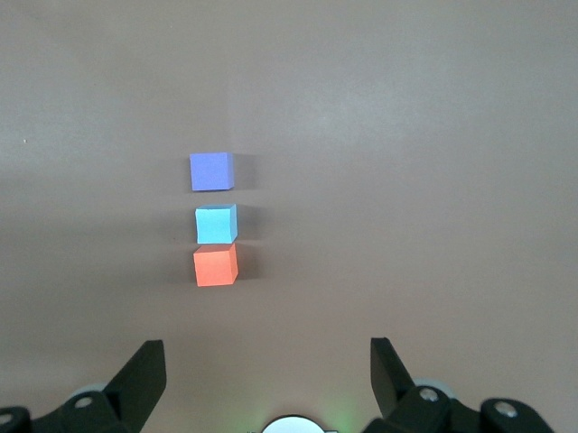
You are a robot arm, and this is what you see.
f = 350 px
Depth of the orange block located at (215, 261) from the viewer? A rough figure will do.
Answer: Around 24 inches.
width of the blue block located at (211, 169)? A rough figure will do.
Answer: Around 3 inches.
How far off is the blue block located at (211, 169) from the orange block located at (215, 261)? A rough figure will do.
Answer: Around 6 inches.
